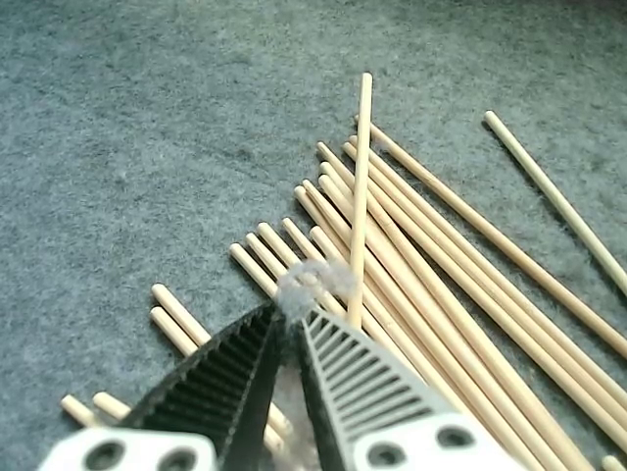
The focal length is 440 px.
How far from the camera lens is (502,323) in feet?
0.583

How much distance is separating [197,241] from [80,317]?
55mm

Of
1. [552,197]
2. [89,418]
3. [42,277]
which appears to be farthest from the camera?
[552,197]

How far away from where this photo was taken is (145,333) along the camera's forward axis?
0.177m

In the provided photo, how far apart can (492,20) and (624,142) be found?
0.365 ft

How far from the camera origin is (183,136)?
8.94 inches

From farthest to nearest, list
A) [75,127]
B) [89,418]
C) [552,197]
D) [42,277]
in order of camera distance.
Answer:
[75,127] → [552,197] → [42,277] → [89,418]

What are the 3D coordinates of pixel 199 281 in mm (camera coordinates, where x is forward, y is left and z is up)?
(188, 48, -19)

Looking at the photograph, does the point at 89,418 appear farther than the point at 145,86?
No

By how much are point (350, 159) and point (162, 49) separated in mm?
134

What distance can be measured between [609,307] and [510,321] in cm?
4.6

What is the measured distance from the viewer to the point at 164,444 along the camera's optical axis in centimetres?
7.1

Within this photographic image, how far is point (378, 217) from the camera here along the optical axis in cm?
19.8

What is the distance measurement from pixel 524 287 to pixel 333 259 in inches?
3.25

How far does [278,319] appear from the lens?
0.408ft

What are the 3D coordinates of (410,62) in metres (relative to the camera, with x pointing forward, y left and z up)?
(0.258, -0.057, 0.101)

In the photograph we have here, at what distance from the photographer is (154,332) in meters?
0.177

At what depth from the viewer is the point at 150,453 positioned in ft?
0.226

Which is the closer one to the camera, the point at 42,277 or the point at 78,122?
the point at 42,277

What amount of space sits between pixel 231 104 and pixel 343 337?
0.168m

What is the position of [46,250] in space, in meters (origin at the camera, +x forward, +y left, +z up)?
(0.194, 0.116, -0.007)

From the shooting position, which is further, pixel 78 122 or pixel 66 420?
pixel 78 122

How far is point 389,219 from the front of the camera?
0.648ft
